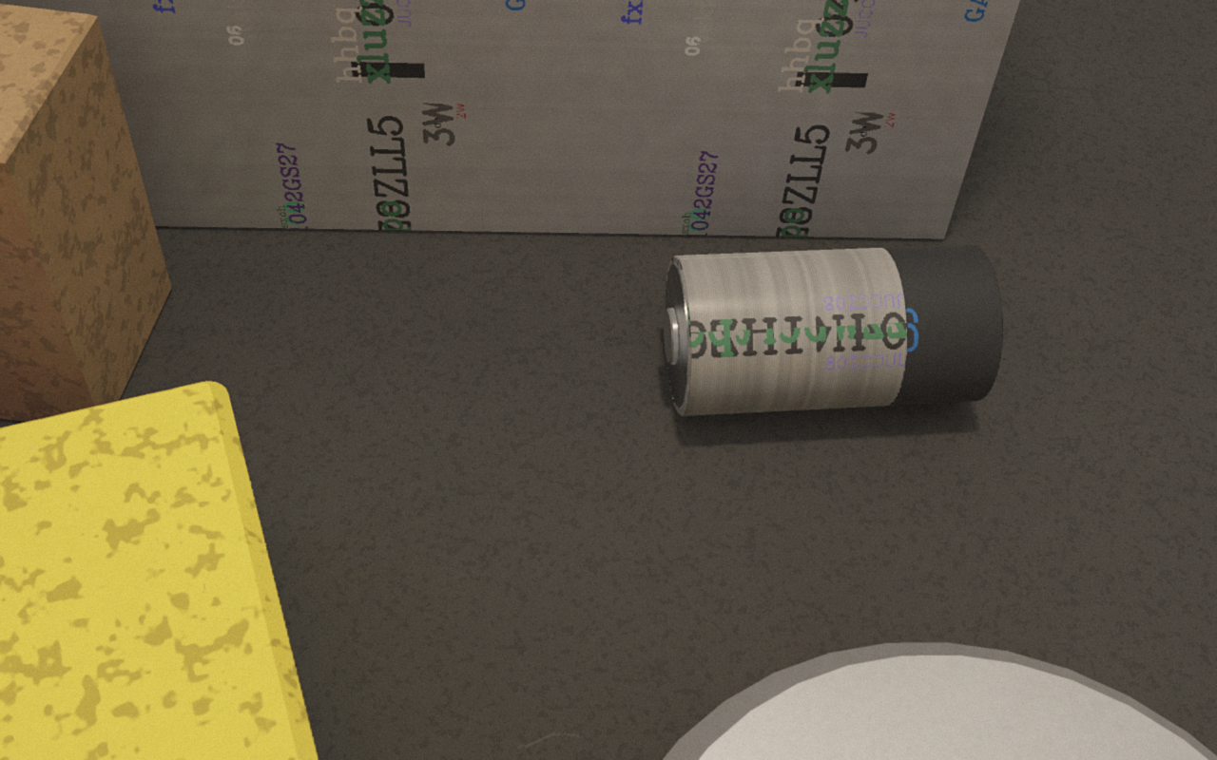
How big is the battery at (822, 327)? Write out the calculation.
Real size ≈ 5.3 cm
Edge pixels: (663, 336), (1002, 319)
Size in the image = √((1002 - 663)² + (336 - 319)²) = 339 px
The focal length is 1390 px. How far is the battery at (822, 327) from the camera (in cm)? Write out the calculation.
Depth = focal length · real size / size in the image = 1390 · 5.3 / 339 = 21.7 cm
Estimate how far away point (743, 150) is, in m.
0.243
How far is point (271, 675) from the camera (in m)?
0.156
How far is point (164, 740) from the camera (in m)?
0.150
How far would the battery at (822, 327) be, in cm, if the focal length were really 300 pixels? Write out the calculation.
Depth = focal length · real size / size in the image = 300 · 5.3 / 339 = 4.7 cm
